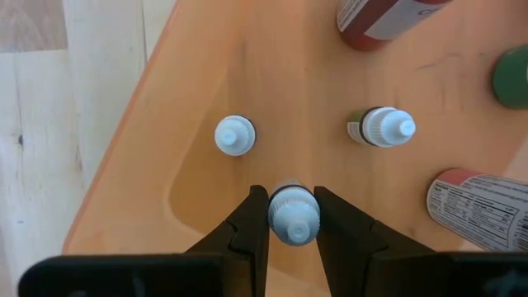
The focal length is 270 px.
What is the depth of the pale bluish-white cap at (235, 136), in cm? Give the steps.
Physical size ≈ 1.7 cm
Edges: (235, 115), (235, 155)
Size in pixels = 155 − 115 = 40 px
Depth = focal length × physical size ÷ size in pixels = 270 × 1.7 ÷ 40 = 11.5 cm
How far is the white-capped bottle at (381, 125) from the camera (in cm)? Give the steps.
Physical size ≈ 1.8 cm
Edges: (381, 107), (381, 147)
Size in pixels = 147 − 107 = 40 px
Depth = focal length × physical size ÷ size in pixels = 270 × 1.8 ÷ 40 = 12.2 cm
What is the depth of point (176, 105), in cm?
15.1
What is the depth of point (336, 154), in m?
0.153
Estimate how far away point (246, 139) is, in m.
0.111
